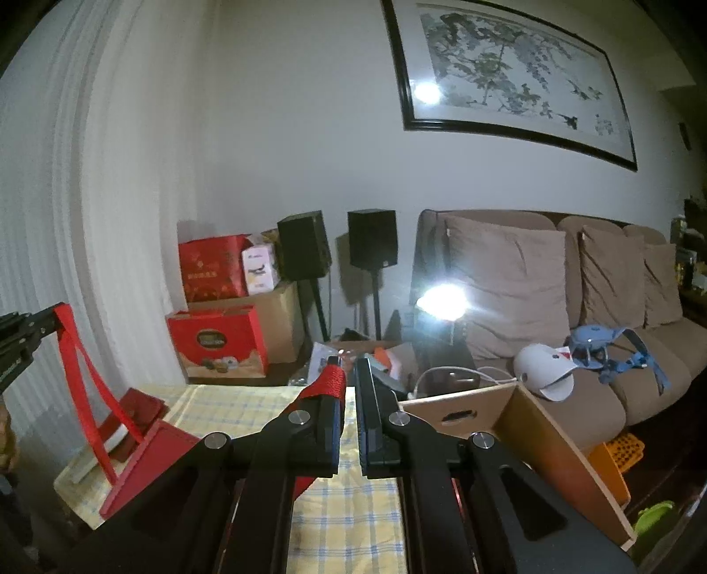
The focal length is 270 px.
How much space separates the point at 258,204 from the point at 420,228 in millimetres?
757

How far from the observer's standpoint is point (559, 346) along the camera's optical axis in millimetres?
782

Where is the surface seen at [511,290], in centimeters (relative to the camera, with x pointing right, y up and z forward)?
(59.1, 0.9, 84.6)

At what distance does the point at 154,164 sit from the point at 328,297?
954 millimetres

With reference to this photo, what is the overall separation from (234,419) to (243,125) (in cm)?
125.8

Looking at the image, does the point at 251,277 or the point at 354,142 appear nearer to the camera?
the point at 251,277

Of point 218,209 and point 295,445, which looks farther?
point 218,209

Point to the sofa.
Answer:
(619,397)

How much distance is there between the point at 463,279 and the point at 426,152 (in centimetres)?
60.2

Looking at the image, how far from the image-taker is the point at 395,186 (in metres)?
1.12

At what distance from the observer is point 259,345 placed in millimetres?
864

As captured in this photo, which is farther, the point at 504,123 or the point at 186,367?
the point at 504,123

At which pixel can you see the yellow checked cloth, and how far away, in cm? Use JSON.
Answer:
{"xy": [348, 520], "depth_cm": 23.9}

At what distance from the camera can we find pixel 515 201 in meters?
1.07

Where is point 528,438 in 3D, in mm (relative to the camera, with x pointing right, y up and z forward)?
(309, -248, 336)

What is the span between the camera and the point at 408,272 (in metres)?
1.23

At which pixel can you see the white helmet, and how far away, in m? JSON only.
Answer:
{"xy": [545, 368], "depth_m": 0.599}

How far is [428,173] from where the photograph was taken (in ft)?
3.58

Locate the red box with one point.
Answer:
(146,459)

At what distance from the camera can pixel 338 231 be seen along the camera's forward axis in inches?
47.48

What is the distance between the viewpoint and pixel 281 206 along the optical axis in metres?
1.19
